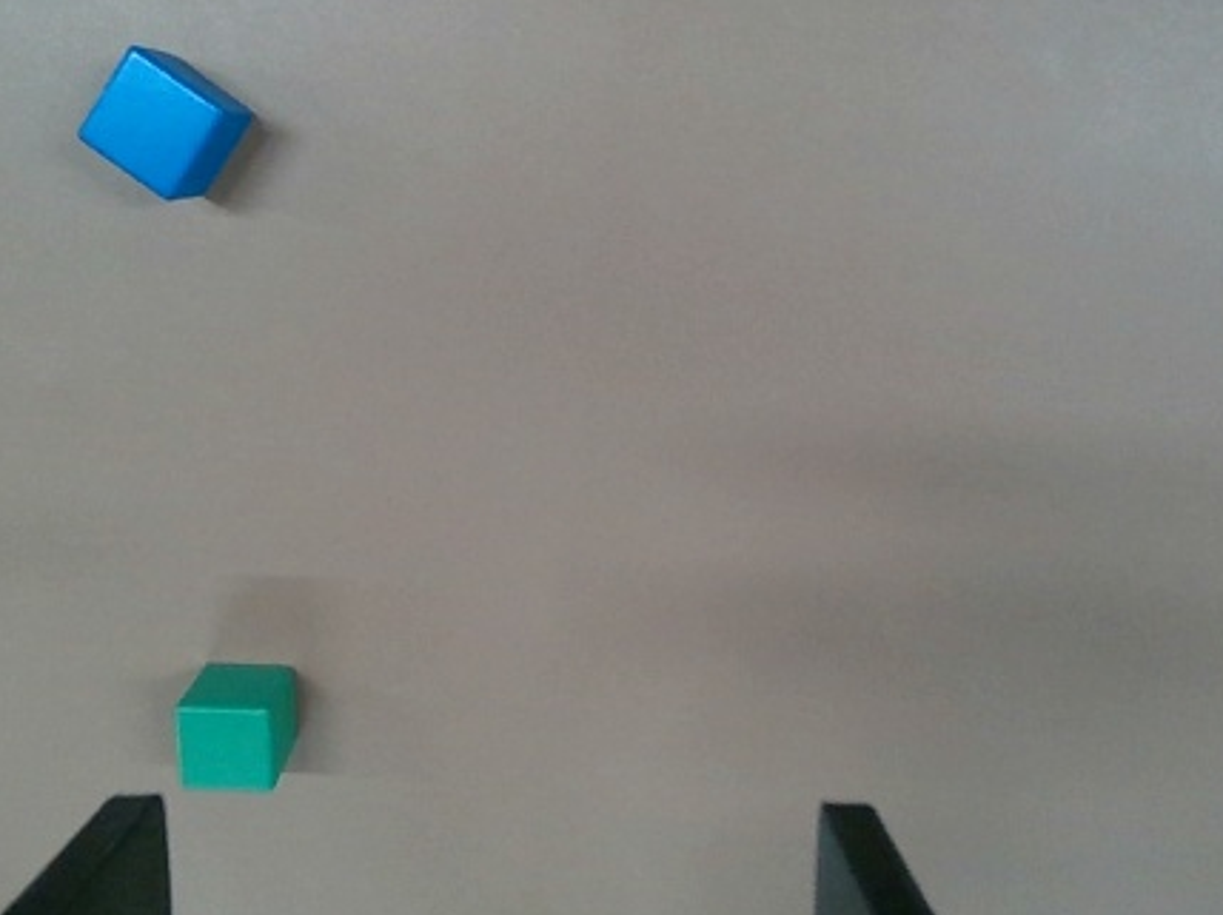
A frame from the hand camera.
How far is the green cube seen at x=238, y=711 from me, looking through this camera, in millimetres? It's roughly 571 millimetres from the lens.
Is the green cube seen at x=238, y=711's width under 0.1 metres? Yes
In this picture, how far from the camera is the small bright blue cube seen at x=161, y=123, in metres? It's about 0.488 metres away.
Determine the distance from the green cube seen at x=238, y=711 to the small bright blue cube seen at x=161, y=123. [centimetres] Around 29.4 centimetres.
